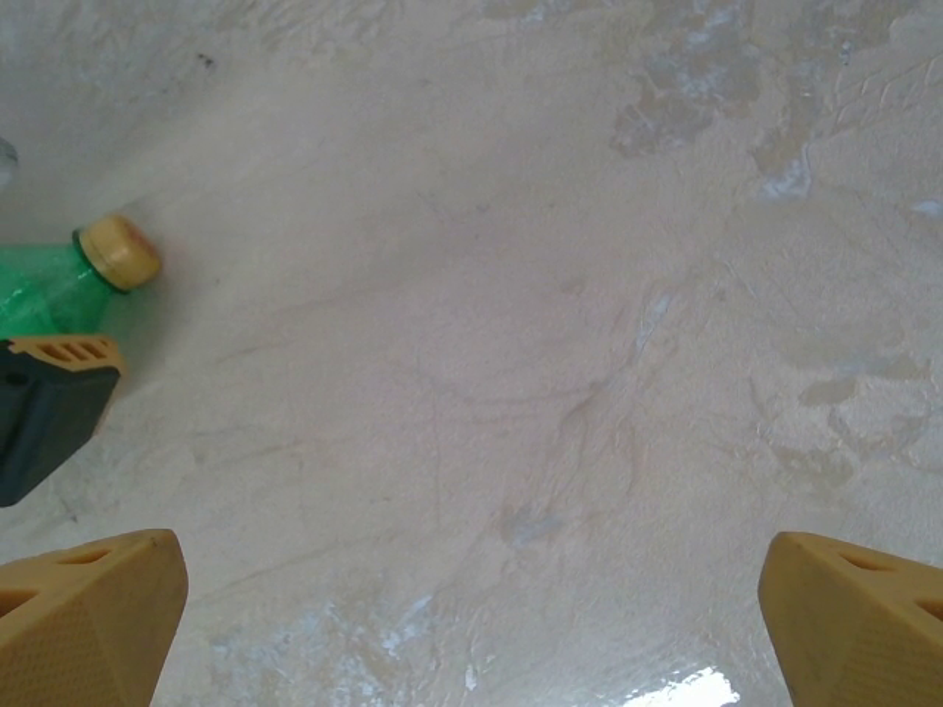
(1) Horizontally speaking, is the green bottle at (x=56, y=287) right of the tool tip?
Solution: No
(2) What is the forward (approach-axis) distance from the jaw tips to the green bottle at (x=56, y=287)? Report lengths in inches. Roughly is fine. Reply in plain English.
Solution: Estimated 6 in.
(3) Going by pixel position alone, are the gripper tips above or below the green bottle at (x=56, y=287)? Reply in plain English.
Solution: In the picture, the gripper tips are below the green bottle at (x=56, y=287).
